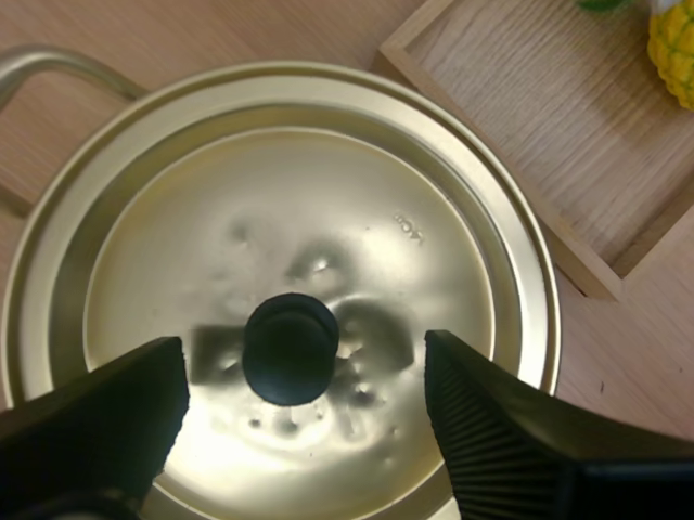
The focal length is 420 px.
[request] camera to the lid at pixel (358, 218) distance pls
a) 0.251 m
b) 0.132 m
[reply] b)
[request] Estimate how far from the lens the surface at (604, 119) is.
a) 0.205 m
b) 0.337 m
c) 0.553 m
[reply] a)
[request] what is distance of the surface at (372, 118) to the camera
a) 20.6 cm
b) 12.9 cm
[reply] b)
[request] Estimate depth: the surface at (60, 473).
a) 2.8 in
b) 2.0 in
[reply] a)
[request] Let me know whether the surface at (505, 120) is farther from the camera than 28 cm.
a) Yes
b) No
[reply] b)
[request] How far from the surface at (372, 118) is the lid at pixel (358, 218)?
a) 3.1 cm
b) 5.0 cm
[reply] a)
